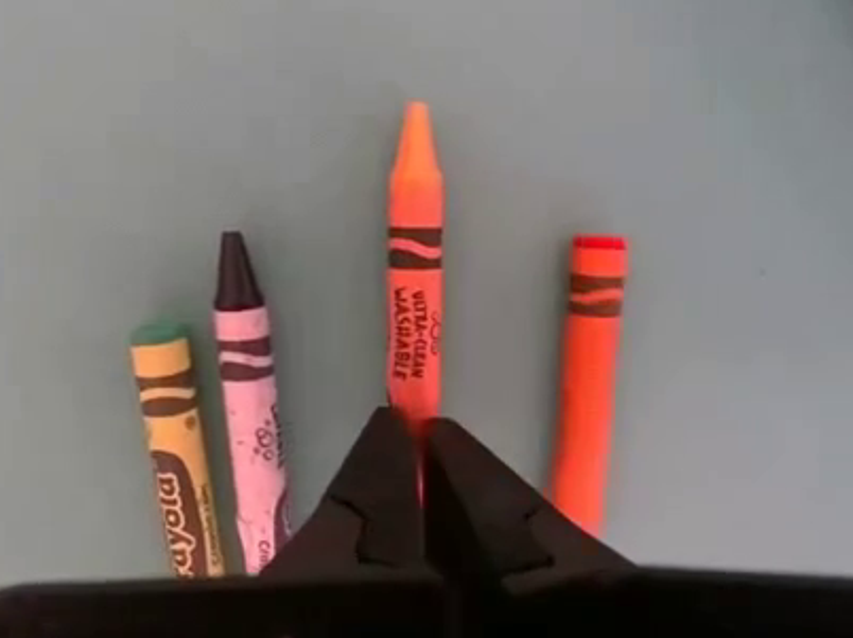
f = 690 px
Operator: sideways offset the orange crayon at (x=412, y=263) vs gripper
In inches, please.
Robot: Left 0.1 inches.
Operator: For the tool to point directly at the orange crayon at (x=412, y=263), does it move up or down in the camera picture?
a) down
b) up
Robot: b) up
